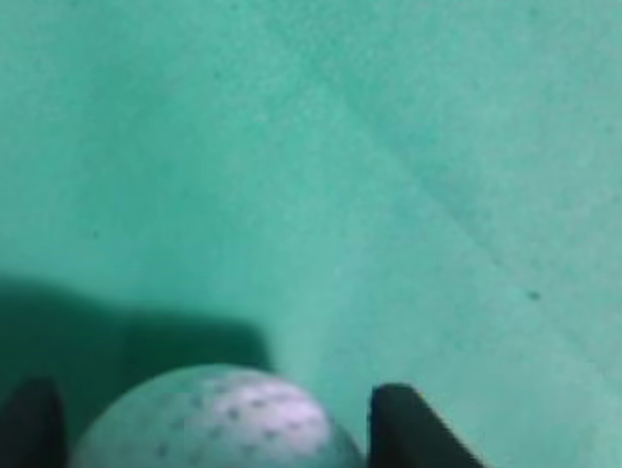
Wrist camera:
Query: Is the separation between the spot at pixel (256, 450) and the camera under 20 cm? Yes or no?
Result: yes
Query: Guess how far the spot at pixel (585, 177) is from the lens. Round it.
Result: 14 cm
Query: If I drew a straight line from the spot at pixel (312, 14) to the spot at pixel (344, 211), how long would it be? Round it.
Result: 3 cm
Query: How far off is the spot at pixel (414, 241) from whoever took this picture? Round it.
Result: 14 cm
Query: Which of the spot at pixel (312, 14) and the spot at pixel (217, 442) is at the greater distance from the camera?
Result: the spot at pixel (312, 14)
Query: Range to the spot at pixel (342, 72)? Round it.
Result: 13 cm
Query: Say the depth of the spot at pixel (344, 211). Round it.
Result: 14 cm
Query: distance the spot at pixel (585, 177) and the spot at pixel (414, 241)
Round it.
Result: 3 cm
